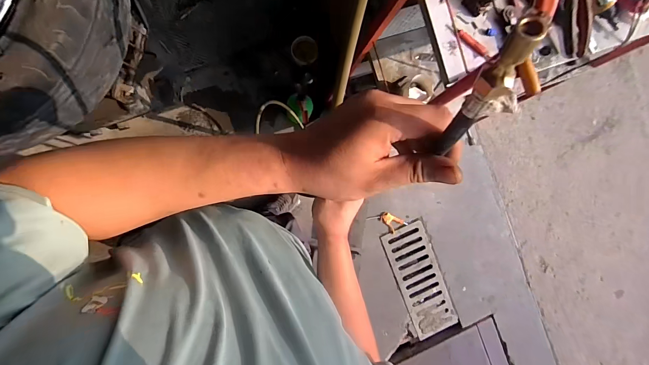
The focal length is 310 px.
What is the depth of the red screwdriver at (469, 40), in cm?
56.6
